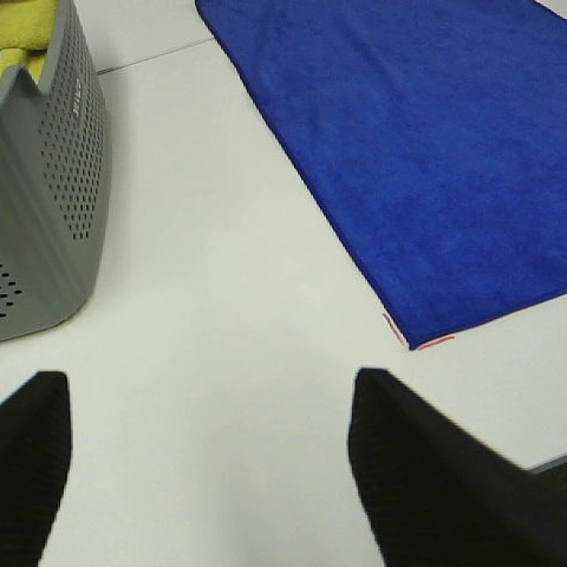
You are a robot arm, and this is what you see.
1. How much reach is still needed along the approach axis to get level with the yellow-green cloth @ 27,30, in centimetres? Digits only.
41.2
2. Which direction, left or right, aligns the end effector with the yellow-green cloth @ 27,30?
left
